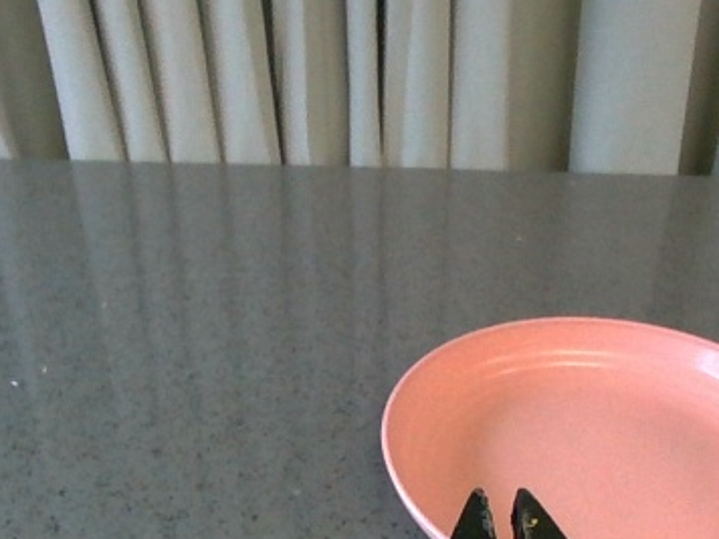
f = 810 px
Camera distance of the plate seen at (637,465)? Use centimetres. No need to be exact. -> The plate seen at (637,465) is at a depth of 34 centimetres.
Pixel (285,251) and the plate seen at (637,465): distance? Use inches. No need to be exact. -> The Euclidean distance from pixel (285,251) to the plate seen at (637,465) measures 12 inches.
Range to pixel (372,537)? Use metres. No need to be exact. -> Along the camera's viewing axis, pixel (372,537) is 0.31 metres out.
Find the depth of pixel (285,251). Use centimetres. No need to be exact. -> The distance between the lens and pixel (285,251) is 56 centimetres.
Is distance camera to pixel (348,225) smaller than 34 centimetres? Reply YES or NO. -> NO
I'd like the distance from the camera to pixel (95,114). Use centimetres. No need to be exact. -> From the lens, pixel (95,114) is about 73 centimetres away.
